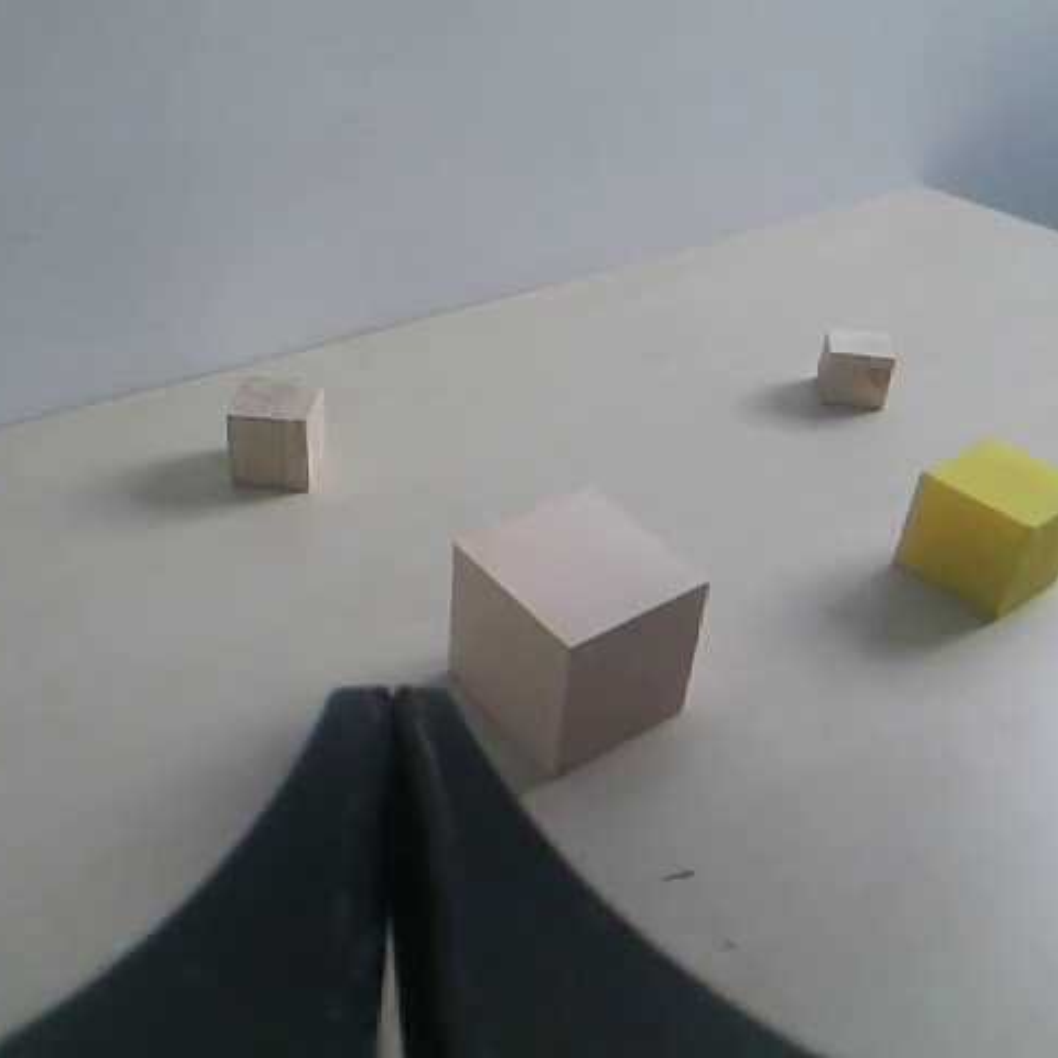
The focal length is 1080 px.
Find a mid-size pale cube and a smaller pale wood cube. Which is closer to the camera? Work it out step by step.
Mid-size pale cube: at (578, 616), depth ≈ 44.5 cm
Smaller pale wood cube: at (274, 417), depth ≈ 63.2 cm
Compare the depths: 44.5 < 63.2
Closer: mid-size pale cube
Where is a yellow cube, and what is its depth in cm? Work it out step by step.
Position in the image: (995, 519)
Edge pixels: (957, 595), (1024, 454)
Span in the image = √((1024 - 957)² + (595 - 454)²) = 156 px
True span ≈ 8.2 cm
Depth = focal length × true span / span in the image = 1080 × 8.2 / 156 = 56.8 cm
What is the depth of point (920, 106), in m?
1.030
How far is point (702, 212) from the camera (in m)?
0.954
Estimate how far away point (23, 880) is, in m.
0.435
